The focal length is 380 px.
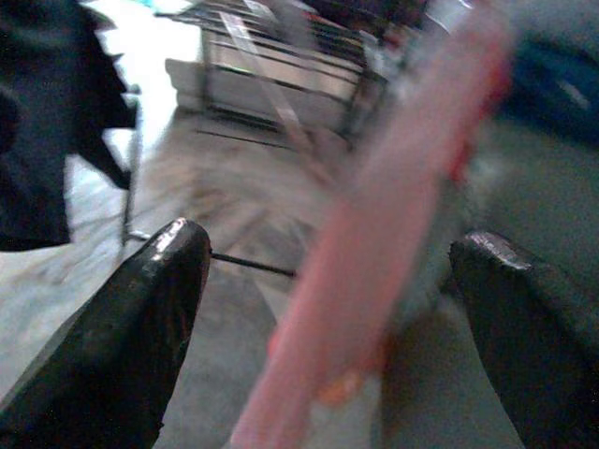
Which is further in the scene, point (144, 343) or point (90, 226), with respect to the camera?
point (90, 226)

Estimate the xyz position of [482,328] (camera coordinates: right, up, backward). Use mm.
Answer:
(42, -24, -86)

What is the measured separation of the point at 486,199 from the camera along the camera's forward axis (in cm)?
51.0

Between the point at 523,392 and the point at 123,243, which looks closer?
the point at 523,392

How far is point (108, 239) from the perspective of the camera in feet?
3.273

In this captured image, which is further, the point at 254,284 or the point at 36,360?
the point at 254,284

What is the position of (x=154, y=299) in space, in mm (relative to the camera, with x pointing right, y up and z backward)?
(-25, -14, -67)

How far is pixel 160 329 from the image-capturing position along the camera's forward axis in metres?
0.070

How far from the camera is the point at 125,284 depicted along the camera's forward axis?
0.067 meters

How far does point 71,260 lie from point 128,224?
0.512 ft

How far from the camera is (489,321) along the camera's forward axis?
3.24 inches

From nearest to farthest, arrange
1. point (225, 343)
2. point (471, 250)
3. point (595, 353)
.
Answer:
1. point (595, 353)
2. point (471, 250)
3. point (225, 343)

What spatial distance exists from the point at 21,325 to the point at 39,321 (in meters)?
0.033

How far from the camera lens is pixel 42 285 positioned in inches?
33.87

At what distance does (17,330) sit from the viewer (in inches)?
30.60

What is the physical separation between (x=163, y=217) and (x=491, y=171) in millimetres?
883

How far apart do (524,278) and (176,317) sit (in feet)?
0.224

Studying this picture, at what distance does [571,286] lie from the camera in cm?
6.9

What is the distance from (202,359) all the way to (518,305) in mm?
837

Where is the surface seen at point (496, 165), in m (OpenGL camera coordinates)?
(0.292, 0.083, -0.558)

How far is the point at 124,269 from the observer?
71mm

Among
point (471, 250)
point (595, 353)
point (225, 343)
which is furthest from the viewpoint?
point (225, 343)
